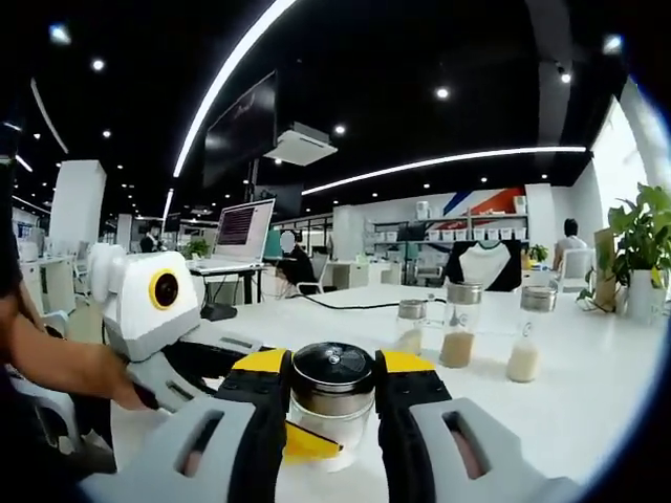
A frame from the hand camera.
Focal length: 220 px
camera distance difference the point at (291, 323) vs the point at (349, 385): 40 centimeters
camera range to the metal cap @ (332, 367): 10 centimeters
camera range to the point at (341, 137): 346 centimeters
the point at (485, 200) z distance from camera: 414 centimeters
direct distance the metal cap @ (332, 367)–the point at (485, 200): 549 centimeters
